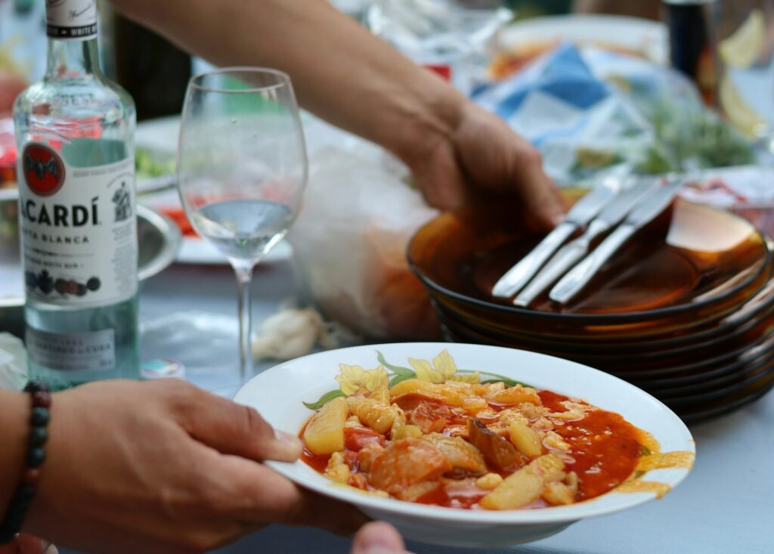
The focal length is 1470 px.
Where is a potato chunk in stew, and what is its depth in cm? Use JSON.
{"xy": [524, 484], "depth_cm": 70.8}
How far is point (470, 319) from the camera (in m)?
0.886
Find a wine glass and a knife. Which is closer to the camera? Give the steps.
Wine glass: at (243, 169), depth ≈ 88.8 cm
Knife: at (586, 239), depth ≈ 97.9 cm
Depths: 88.8 < 97.9
Answer: wine glass
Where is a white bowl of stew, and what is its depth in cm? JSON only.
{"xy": [448, 491], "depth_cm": 71.5}
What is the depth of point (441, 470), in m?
0.715
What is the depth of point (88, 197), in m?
0.845
